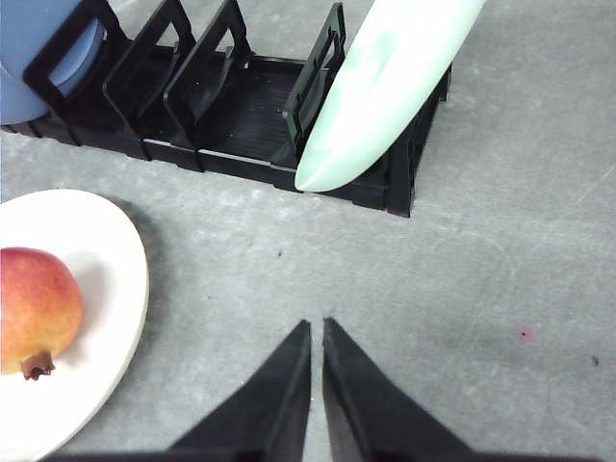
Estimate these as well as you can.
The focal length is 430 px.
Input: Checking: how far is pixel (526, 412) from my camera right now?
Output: 228 millimeters
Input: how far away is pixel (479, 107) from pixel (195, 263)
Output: 237 millimeters
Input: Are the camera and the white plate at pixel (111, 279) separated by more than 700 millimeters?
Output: no
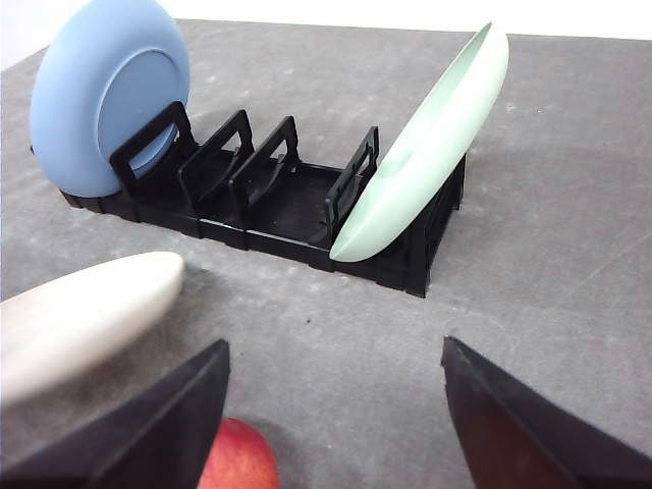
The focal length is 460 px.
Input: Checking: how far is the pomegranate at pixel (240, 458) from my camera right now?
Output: 232 millimeters
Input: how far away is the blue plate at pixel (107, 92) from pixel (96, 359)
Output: 216 millimeters
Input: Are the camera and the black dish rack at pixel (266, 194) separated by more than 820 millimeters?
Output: no
